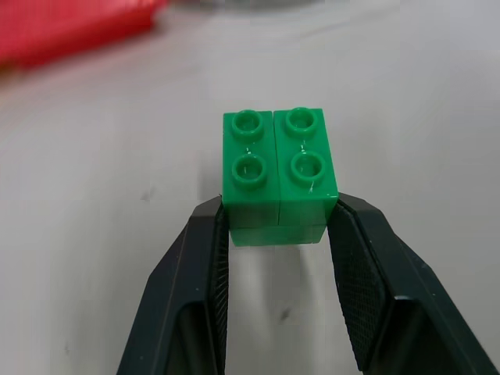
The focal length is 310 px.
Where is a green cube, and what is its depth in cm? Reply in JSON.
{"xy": [251, 181], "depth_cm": 8.6}
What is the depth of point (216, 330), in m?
0.064
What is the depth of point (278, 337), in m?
0.119
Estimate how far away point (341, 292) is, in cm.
8.5
